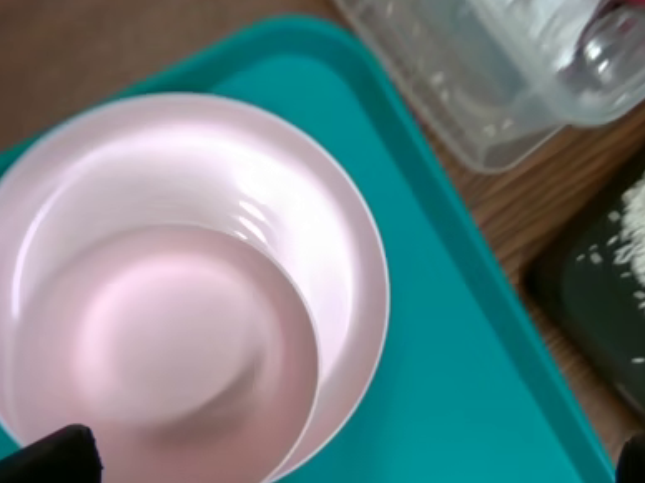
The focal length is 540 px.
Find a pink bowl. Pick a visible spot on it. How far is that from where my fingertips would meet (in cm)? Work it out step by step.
Where the fingertips would meet: pixel (355, 456), depth ≈ 9.5 cm
Pink bowl: pixel (165, 356), depth ≈ 25.8 cm
Ahead = object depth − fingertip depth = 25.8 − 9.5 = 16.3 cm
Right of the fingertips ≈ -9.3 cm
Down from the fingertips ≈ 1.0 cm
Total distance = √(ahead² + right² + down²) = √(16.3² + (-9.3)² + 1.0²) = 18.8 cm
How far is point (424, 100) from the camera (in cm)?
28.6
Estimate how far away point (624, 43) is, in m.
0.28
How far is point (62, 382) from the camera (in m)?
0.24
